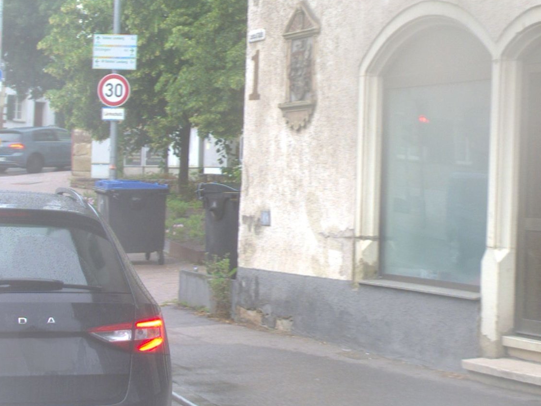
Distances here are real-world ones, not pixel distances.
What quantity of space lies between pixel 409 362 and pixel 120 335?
703 centimetres

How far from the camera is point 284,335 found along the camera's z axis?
1561 cm

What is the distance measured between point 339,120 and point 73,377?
8570mm

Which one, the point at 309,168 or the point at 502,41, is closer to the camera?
the point at 502,41

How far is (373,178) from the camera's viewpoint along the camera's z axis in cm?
1444

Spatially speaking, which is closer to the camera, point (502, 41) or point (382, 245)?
point (502, 41)

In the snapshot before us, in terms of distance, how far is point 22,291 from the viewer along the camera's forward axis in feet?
21.9

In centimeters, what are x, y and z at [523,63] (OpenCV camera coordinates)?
(187, -102, 1219)

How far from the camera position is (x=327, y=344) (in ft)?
49.0

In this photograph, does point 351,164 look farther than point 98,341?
Yes

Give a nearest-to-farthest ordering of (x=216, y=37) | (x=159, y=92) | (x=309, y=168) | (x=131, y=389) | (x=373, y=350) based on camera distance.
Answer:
1. (x=131, y=389)
2. (x=373, y=350)
3. (x=309, y=168)
4. (x=216, y=37)
5. (x=159, y=92)

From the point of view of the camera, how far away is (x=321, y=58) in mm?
15538

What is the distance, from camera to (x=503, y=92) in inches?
481

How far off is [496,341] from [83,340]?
6.11 m

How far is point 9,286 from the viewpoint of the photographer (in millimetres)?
6644

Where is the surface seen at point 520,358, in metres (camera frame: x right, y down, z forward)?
(1.83, 1.13, 12.09)

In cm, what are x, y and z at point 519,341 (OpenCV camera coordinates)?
(182, 101, 1210)

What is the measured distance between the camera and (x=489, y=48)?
12889mm

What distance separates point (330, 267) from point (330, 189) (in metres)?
0.71

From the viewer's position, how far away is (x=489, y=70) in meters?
12.8

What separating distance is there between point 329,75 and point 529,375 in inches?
181

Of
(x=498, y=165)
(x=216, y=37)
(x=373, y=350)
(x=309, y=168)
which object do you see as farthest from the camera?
(x=216, y=37)

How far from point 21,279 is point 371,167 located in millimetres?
8012
